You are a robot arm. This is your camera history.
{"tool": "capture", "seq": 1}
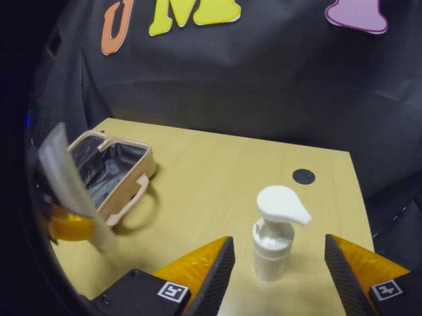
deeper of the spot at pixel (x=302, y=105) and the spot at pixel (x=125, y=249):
The spot at pixel (x=302, y=105).
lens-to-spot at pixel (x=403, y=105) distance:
36.9 cm.
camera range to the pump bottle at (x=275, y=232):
18.6 cm.
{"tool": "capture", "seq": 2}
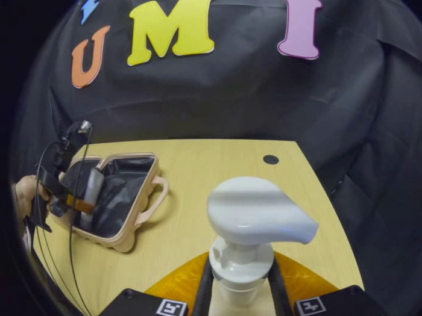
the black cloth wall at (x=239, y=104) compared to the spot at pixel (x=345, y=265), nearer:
The spot at pixel (x=345, y=265).
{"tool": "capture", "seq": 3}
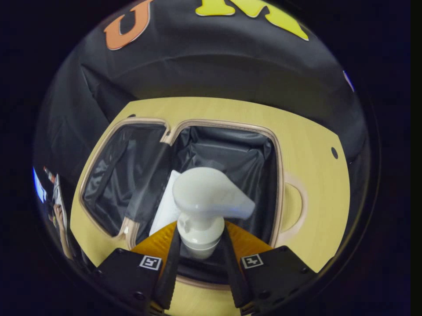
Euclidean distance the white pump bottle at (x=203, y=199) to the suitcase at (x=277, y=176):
18.5 cm.
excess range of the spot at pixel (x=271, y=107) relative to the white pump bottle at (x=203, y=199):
39.8 cm.
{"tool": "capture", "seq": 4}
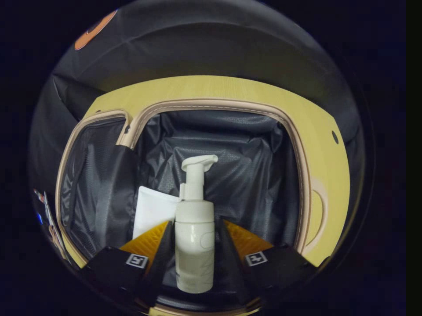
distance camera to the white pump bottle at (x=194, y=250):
9.6 cm.
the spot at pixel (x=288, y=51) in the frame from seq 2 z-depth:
51.9 cm.
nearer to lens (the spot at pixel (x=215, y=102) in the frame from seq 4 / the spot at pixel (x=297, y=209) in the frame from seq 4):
The spot at pixel (x=297, y=209) in the frame from seq 4.
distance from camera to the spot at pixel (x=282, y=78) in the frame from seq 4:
32.9 cm.
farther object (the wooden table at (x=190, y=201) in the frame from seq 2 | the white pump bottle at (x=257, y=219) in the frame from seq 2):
The wooden table.
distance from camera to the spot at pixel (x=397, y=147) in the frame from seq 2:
52.0 cm.
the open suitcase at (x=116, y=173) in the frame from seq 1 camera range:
52.9 cm.
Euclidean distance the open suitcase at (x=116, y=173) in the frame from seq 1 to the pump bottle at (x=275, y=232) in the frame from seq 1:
47.3 cm.
